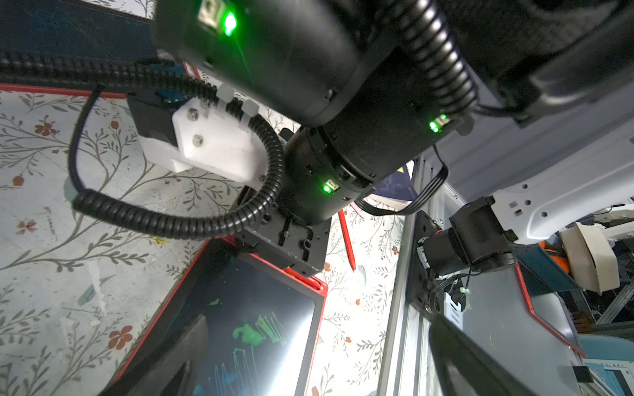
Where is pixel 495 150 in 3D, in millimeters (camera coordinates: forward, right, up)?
(544, 425, 107)

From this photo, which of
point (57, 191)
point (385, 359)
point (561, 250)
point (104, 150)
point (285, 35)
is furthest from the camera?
point (561, 250)

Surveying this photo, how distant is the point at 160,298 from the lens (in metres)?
0.187

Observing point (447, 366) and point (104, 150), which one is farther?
point (104, 150)

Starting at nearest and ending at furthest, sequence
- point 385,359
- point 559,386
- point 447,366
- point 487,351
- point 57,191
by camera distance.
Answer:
point 447,366, point 57,191, point 385,359, point 487,351, point 559,386

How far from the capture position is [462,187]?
2.058ft

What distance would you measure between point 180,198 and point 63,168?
0.293ft

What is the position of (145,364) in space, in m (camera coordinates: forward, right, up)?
(0.068, -0.051, -0.046)

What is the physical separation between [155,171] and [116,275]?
97 mm

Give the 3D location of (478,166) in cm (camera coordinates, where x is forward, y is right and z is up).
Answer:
(57.9, 41.0, 7.6)

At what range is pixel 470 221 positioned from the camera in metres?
0.321

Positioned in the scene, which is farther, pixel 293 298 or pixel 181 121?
pixel 293 298

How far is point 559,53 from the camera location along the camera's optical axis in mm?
62

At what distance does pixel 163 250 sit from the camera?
203 mm

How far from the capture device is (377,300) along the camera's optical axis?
0.309m

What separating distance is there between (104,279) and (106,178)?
0.280 ft

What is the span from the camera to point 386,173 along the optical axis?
117mm

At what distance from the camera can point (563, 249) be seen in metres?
0.619

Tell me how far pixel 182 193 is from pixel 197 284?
89 millimetres

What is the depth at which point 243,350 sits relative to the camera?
19.8cm

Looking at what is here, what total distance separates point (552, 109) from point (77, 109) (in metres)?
0.346

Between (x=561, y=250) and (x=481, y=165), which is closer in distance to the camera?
(x=481, y=165)

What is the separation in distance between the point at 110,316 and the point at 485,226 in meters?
0.401
